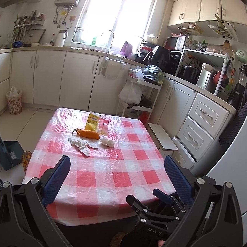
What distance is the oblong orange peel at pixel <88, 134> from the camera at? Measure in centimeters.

about 45.4cm

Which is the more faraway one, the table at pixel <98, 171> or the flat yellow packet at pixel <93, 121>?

the flat yellow packet

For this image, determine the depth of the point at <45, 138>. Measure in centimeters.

about 36.5cm

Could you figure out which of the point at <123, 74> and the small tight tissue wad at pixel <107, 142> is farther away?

the point at <123, 74>

